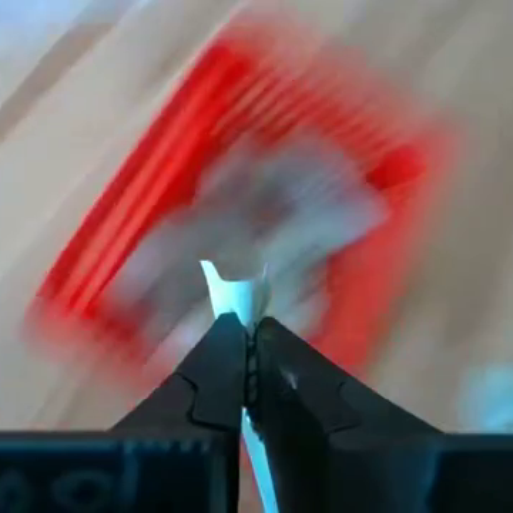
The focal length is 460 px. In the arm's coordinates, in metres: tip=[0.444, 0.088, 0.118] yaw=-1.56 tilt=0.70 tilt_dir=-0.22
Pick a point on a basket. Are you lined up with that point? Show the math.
Basket: pixel (235, 214)
Where the gripper would land, going straight down: (189, 377)
Offset right in the picture ≈ 0.018 m
Offset up in the picture ≈ 0.074 m
Picture right, in the arm's axes = (cos(yaw), sin(yaw)) = (cos(-1.56), sin(-1.56)) = (0.011, -1.000)
Picture up, in the arm's axes = (-sin(yaw), cos(yaw)) = (1.000, 0.011)
Move = offset right * picture right + offset up * picture up = 0.018 * (0.011, -1.000) + 0.074 * (1.000, 0.011) = (0.074, -0.017) m
Goal = tip + move = (0.444, 0.088) + (0.074, -0.017) = (0.518, 0.071) m
Length of the move = sqrt(0.074^2 + (-0.017)^2) = 0.076 m
Lined up (within 0.02 m)? 0.076 >= 0.02, so no
